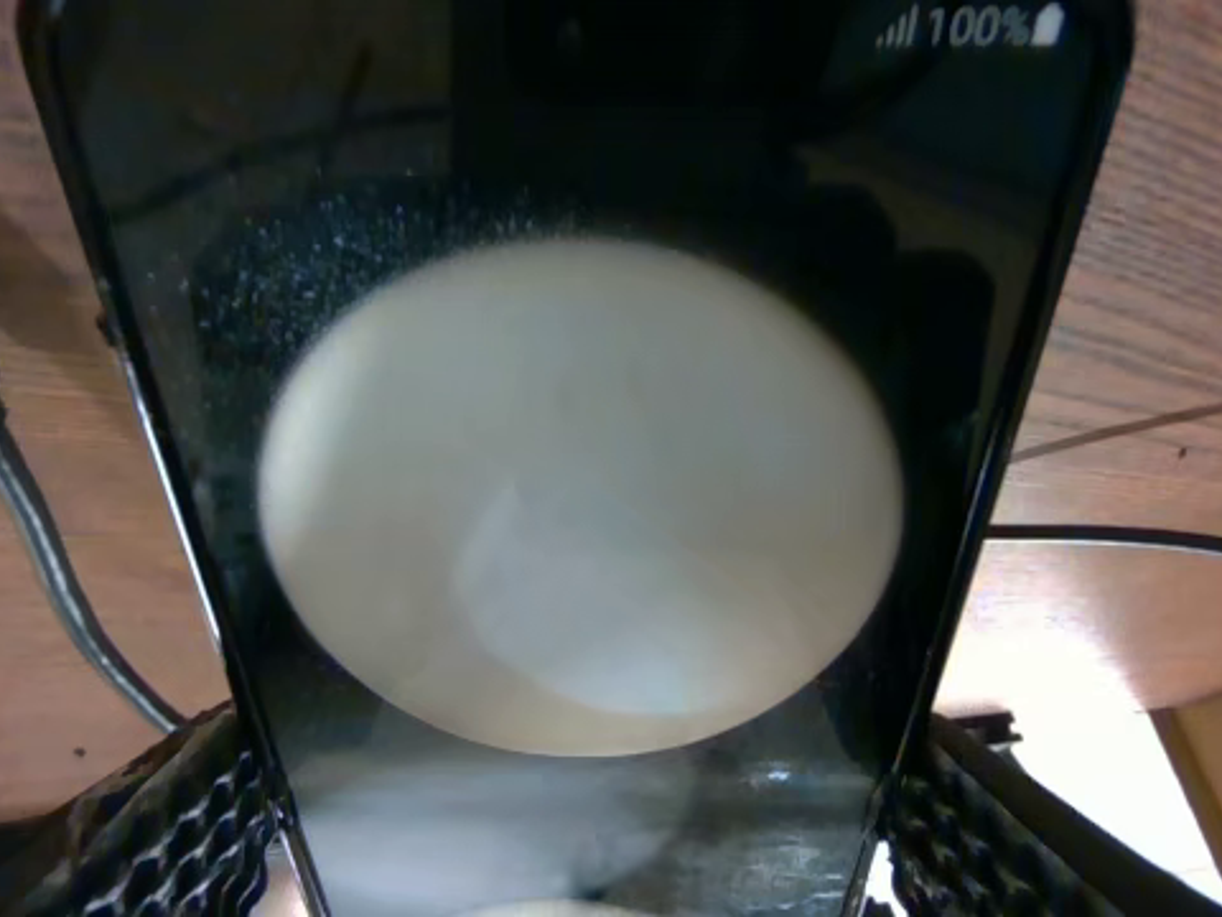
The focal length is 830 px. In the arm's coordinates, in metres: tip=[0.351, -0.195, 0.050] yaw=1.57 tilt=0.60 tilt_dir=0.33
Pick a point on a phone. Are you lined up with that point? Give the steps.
Phone: pixel (846, 143)
Spot straight below the gripper: (589, 752)
Gap right in the image ~ 0.025 m
Gap up in the image ~ 0.060 m
Image right, in the arm's axes = (cos(yaw), sin(yaw)) = (cos(1.57), sin(1.57)) = (0.001, 1.000)
Image up, in the arm's axes = (-sin(yaw), cos(yaw)) = (-1.000, 0.001)
Move = gap right * image right + gap up * image up = 0.025 * (0.001, 1.000) + 0.060 * (-1.000, 0.001) = (-0.060, 0.025) m
Goal = tip + move = (0.351, -0.195) + (-0.060, 0.025) = (0.291, -0.170) m
Distance to move = sqrt((-0.060)**2 + 0.025**2) = 0.065 m
Lined up (within 0.02 m)? 0.065 >= 0.02, so no
